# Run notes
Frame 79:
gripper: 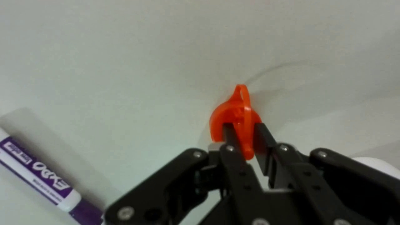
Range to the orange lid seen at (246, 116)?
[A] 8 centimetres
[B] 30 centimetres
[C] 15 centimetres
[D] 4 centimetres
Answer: C
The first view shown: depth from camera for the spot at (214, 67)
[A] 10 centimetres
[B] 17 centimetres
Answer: B
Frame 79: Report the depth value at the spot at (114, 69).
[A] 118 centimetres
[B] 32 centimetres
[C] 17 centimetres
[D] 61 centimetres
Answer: C
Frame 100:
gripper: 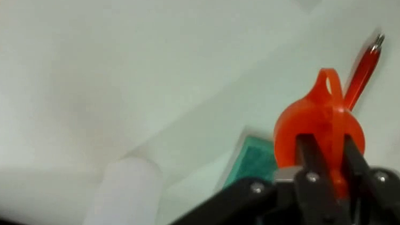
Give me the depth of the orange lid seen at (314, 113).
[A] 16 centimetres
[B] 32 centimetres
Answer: A
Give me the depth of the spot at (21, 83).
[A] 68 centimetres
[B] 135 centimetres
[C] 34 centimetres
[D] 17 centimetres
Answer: C
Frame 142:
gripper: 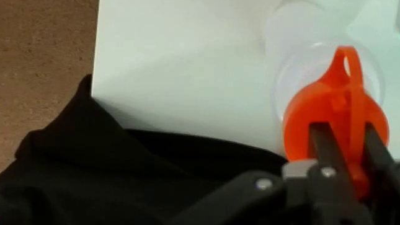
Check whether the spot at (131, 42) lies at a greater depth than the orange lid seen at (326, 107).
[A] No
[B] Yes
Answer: B
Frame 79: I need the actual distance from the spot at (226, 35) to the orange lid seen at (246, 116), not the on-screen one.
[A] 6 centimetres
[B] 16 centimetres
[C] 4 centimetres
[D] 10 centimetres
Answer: A
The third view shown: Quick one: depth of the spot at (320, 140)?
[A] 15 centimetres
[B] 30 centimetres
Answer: A
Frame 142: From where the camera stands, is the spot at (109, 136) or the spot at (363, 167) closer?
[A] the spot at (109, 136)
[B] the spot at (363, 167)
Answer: B
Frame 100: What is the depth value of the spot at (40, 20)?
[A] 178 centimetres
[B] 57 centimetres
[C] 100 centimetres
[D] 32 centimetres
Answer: D
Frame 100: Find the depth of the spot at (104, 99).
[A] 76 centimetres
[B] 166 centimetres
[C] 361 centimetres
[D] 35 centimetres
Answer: D
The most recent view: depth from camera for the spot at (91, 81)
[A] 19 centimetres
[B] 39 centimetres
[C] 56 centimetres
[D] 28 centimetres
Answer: B
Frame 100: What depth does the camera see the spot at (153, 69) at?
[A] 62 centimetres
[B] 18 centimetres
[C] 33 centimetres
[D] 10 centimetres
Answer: C
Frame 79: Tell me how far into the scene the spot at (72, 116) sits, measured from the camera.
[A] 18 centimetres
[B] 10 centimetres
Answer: A
